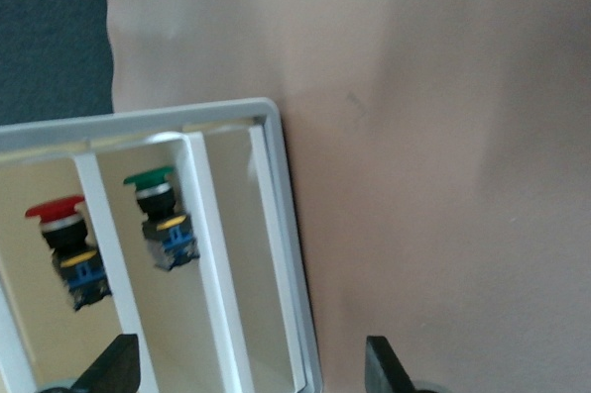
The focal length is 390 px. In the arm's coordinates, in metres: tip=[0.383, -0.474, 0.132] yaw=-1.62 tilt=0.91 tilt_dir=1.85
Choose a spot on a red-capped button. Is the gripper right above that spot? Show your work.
Red-capped button: at (60, 238)
Spot straight below the gripper: (425, 259)
Error right in the image: about -0.172 m
Error up in the image: about 0.012 m
Image right, in the arm's axes = (cos(yaw), sin(yaw)) = (cos(-1.62), sin(-1.62)) = (-0.049, -0.999)
Image up, in the arm's axes = (-sin(yaw), cos(yaw)) = (0.999, -0.049)
Move = error right * image right + error up * image up = -0.172 * (-0.049, -0.999) + 0.012 * (0.999, -0.049) = (0.020, 0.171) m
Target = tip + move = (0.383, -0.474) + (0.020, 0.171) = (0.403, -0.303) m
Length of the move = sqrt(0.020^2 + 0.171^2) = 0.172 m
Lined up (within 0.02 m)? 0.172 >= 0.02, so no
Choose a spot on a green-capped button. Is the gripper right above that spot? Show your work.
Green-capped button: at (160, 213)
Spot straight below the gripper: (425, 259)
Error right in the image: about -0.161 m
Error up in the image: about 0.015 m
Image right, in the arm's axes = (cos(yaw), sin(yaw)) = (cos(-1.62), sin(-1.62)) = (-0.049, -0.999)
Image up, in the arm's axes = (-sin(yaw), cos(yaw)) = (0.999, -0.049)
Move = error right * image right + error up * image up = -0.161 * (-0.049, -0.999) + 0.015 * (0.999, -0.049) = (0.023, 0.160) m
Target = tip + move = (0.383, -0.474) + (0.023, 0.160) = (0.406, -0.314) m
Length of the move = sqrt(0.023^2 + 0.160^2) = 0.162 m
Lined up (within 0.02 m)? 0.162 >= 0.02, so no
